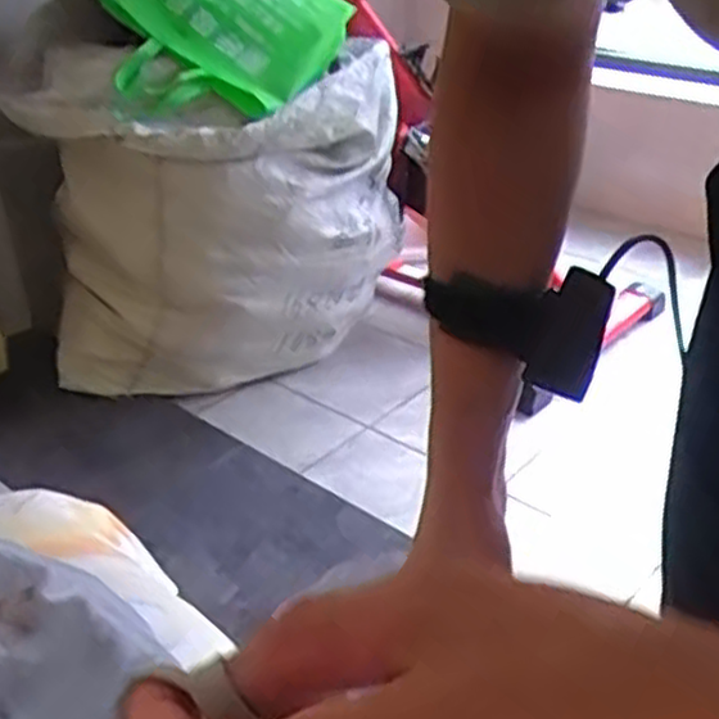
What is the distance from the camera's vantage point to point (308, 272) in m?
1.791

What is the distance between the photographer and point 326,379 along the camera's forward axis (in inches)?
78.51

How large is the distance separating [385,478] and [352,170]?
24.15 inches

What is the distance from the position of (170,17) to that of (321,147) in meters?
0.379

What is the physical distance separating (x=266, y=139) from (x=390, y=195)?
1.118 feet

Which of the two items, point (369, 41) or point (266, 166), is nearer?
point (266, 166)

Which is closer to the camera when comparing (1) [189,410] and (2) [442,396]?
(2) [442,396]

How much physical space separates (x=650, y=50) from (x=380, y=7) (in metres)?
1.199

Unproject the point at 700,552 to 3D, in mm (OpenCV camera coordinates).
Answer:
(233, 132, 638)

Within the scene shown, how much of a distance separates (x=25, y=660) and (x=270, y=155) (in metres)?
1.186

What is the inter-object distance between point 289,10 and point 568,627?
1.813m

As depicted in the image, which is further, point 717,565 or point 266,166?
point 266,166

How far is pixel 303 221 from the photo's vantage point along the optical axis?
1.742 m

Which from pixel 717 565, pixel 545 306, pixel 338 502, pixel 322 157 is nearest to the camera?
pixel 545 306

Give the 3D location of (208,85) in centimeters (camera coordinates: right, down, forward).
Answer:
(-28.1, -51.0, 173.9)

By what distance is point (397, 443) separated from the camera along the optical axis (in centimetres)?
171.3

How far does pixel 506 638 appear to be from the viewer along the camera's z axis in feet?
0.549

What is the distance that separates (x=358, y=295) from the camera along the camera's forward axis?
1.961 metres

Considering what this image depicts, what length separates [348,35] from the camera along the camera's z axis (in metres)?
1.888

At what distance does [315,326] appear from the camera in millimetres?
1887

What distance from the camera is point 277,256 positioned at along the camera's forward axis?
1.690m

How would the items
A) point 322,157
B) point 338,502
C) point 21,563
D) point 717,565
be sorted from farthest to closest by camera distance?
point 322,157 > point 338,502 > point 21,563 > point 717,565

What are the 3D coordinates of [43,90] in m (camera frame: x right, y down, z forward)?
(-0.783, -0.666, 2.323)
